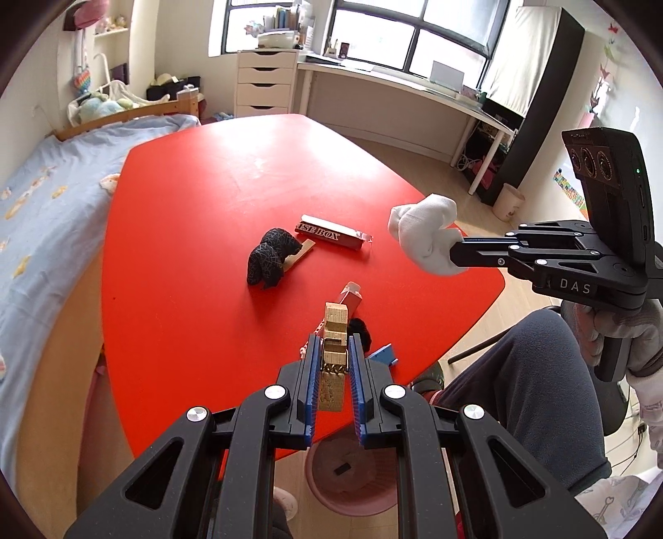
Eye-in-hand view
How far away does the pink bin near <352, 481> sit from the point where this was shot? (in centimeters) 47.9cm
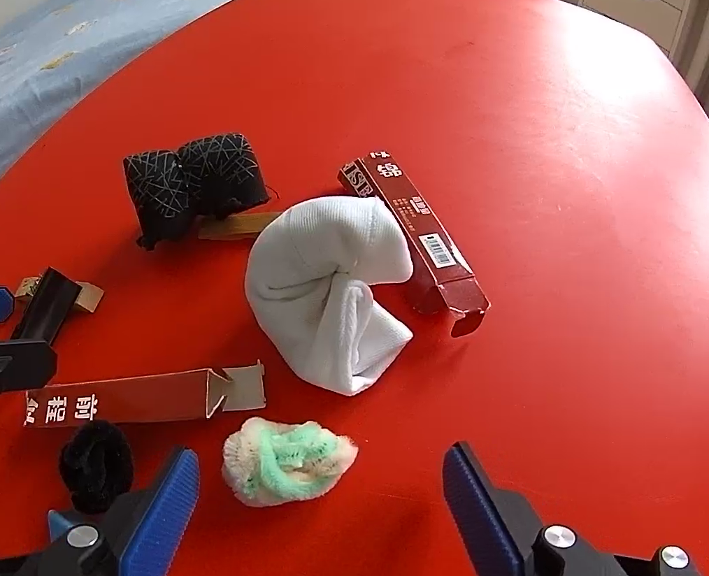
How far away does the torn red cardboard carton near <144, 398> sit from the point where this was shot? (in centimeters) 12.3cm
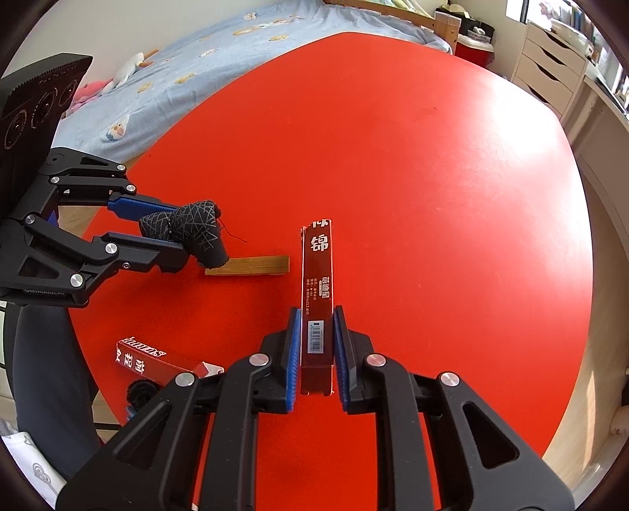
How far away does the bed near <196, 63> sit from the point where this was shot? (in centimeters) 56.3cm
